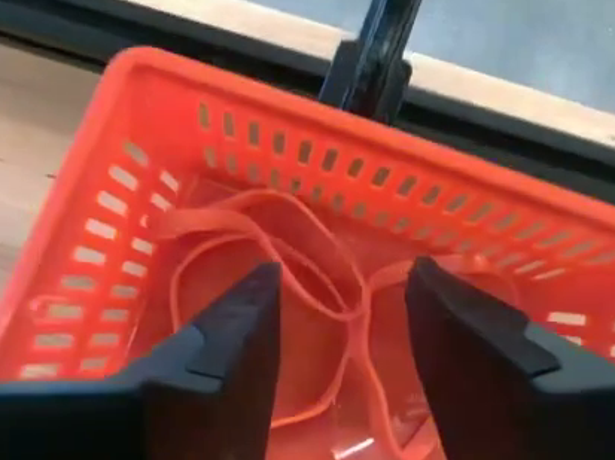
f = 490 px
What is the projected distance from the fingertips to the orange basket at pixel (191, 106) along the approach direction? -> Approx. 2.4 centimetres.
Left or right: where is the orange basket at pixel (191, 106) relative to the jaws? -> Hmm, left.
Vertical offset of the orange basket at pixel (191, 106) w.r.t. gripper axis, tool frame. -> That's 3.4 centimetres up, gripper frame.
